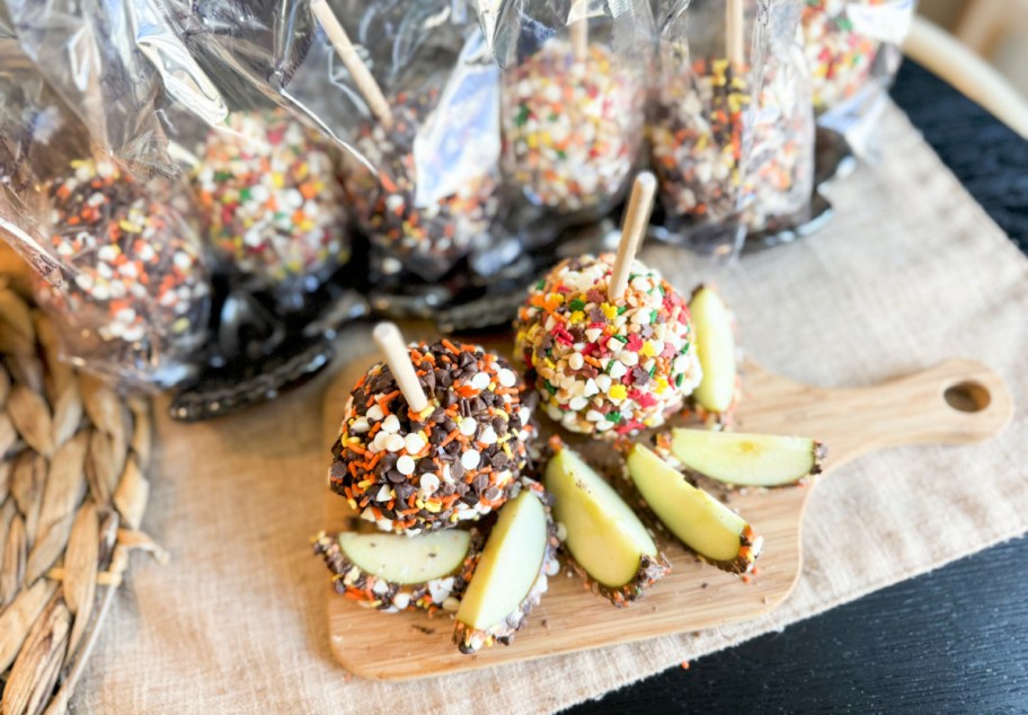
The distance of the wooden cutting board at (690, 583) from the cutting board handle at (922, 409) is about six inches.
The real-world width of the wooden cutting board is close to eight inches.
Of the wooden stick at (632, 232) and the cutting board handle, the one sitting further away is the cutting board handle.
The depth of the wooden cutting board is twenty inches.
